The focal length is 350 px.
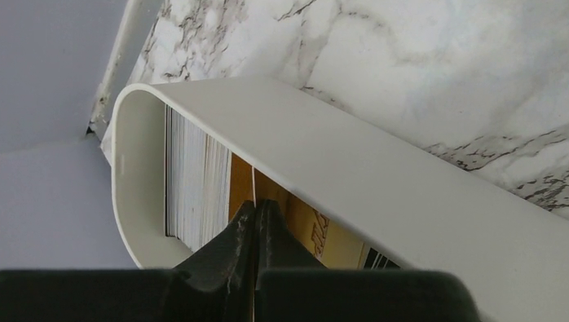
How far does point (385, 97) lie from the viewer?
0.532 ft

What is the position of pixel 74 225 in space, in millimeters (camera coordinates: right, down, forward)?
(-218, 67, 359)

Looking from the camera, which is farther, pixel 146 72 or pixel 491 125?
pixel 146 72

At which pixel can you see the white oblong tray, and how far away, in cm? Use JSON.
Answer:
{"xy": [385, 179], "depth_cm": 12.0}

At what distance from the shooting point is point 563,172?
128 millimetres

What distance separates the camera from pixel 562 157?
12.7 centimetres

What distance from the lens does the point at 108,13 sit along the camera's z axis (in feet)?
0.93

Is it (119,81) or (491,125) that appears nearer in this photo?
(491,125)

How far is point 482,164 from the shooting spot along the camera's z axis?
0.14m

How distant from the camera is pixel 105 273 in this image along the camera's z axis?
33 mm

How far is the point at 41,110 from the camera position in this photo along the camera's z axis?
33.3cm

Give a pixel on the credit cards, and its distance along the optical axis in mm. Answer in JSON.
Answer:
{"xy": [193, 178], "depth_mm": 171}

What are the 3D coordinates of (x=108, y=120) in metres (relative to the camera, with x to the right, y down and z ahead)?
(-0.186, -0.043, 0.367)

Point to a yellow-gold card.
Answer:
(314, 228)

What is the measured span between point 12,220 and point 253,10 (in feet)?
1.02

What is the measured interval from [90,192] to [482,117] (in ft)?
1.26

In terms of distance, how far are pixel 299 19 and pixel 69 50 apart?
223 mm

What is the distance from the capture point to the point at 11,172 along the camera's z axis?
0.35 m

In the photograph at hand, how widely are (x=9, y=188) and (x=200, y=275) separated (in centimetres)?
36.9

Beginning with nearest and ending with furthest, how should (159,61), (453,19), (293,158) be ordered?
1. (293,158)
2. (453,19)
3. (159,61)
